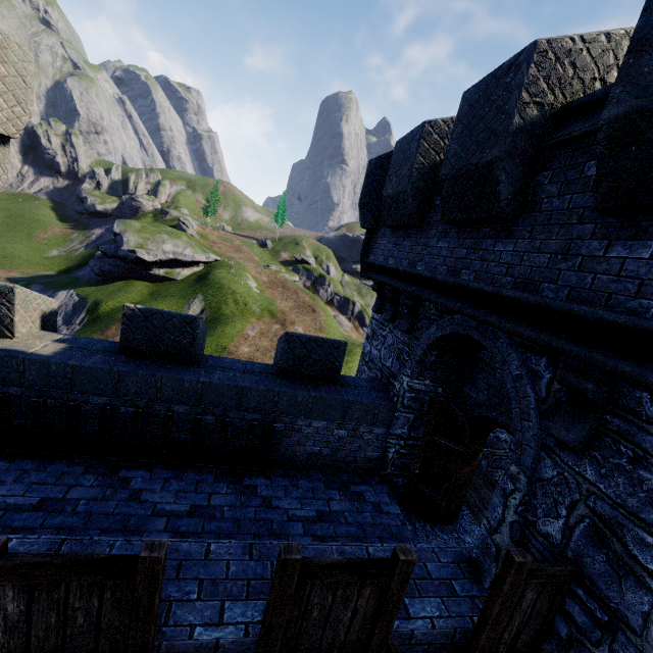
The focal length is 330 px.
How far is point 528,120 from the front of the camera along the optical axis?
3646 millimetres

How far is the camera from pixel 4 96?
22.8ft

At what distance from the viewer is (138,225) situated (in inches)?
1719

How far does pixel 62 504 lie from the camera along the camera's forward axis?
15.8 feet

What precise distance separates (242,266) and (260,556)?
49.3 m

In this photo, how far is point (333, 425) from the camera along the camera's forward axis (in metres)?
6.66

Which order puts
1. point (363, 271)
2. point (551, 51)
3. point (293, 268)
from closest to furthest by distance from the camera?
point (551, 51)
point (363, 271)
point (293, 268)

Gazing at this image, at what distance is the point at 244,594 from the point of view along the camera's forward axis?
10.5 feet

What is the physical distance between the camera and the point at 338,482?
263 inches

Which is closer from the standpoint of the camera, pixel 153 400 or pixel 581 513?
pixel 581 513

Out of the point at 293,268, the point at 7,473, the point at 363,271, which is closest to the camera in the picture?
the point at 7,473

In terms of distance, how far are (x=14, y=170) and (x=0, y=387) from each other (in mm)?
91575

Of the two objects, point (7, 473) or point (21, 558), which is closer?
point (21, 558)

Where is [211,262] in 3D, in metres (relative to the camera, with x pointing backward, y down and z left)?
(-49.31, -9.63, 17.34)

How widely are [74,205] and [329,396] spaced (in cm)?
8640

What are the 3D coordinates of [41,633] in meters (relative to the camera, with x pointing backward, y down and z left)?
(-2.21, 2.08, 1.93)

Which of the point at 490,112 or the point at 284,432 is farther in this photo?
the point at 284,432

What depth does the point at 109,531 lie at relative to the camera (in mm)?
4586

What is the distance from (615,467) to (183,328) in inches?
252

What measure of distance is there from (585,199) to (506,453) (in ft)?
29.0

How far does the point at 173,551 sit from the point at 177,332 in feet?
12.5

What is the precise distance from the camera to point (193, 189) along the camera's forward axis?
7856 centimetres

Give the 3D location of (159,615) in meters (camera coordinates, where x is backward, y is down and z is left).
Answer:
(-2.88, 2.55, 1.47)
